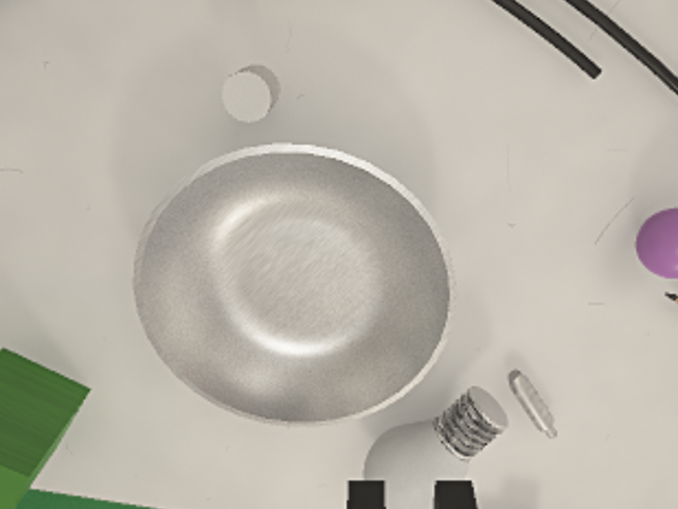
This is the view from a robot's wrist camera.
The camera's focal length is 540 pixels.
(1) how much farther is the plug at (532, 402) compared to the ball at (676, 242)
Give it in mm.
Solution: 57 mm
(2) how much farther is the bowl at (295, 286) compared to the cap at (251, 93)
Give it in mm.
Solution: 54 mm
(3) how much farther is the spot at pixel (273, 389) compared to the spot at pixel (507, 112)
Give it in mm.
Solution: 41 mm
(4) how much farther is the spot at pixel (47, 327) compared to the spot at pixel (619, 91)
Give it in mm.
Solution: 57 mm
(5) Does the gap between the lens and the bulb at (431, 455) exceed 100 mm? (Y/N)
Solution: Y
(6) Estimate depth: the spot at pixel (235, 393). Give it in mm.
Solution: 257 mm
